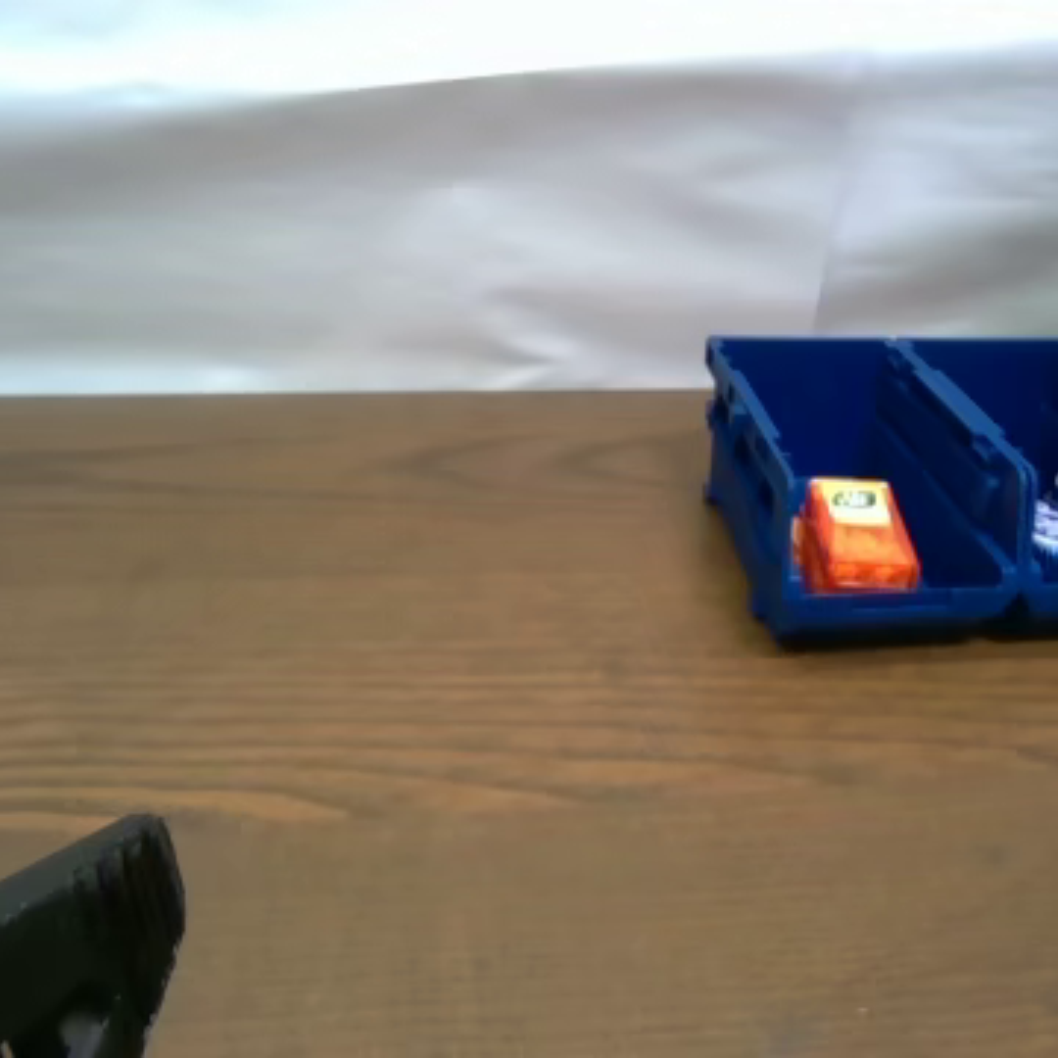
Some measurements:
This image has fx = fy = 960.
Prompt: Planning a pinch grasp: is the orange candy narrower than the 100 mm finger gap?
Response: yes

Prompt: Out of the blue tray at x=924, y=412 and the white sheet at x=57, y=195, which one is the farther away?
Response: white sheet

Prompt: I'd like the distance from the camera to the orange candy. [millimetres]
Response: 390

